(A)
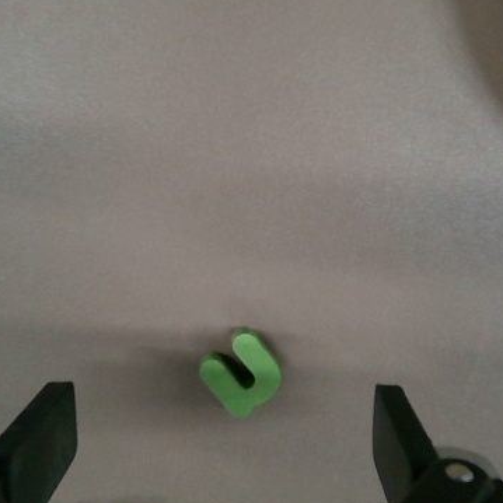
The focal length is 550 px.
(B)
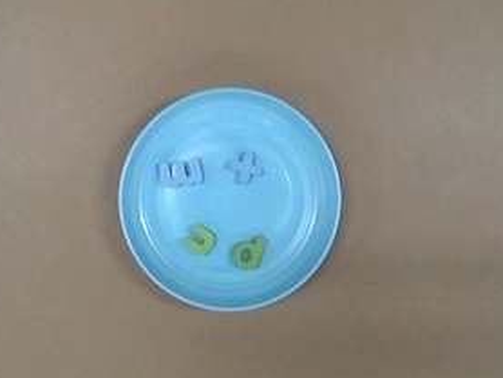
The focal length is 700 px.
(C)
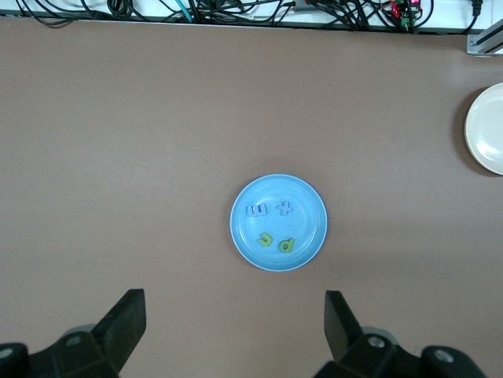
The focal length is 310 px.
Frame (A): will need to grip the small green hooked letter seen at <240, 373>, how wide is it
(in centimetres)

~2.5 cm

